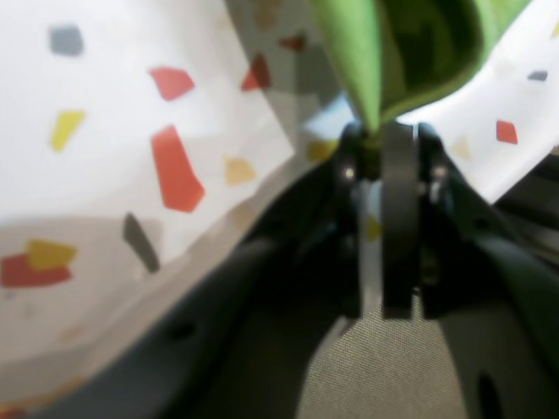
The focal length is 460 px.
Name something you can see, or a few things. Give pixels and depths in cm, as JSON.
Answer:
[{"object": "table", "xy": [6, 81], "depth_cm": 10.3}]

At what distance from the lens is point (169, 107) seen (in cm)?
11.4

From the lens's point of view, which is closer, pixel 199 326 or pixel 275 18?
pixel 199 326

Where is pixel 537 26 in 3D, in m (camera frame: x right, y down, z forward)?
(0.087, -0.063, 0.139)

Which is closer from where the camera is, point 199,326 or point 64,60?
point 199,326

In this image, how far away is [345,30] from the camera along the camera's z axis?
0.318 feet

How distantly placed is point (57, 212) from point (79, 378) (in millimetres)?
39

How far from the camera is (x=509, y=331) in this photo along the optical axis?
6.4 cm

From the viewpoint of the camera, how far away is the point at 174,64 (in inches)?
4.38

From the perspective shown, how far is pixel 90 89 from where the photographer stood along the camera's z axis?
10.8 centimetres

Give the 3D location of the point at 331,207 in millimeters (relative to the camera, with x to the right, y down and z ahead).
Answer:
(10, 0, 91)

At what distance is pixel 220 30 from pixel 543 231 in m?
0.17

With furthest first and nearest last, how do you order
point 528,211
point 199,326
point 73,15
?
point 528,211 → point 73,15 → point 199,326

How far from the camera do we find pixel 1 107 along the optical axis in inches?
4.11

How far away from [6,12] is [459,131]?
0.11m

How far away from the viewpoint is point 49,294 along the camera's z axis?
116 mm

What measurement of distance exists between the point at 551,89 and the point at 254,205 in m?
0.11

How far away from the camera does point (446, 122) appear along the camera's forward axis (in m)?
0.13
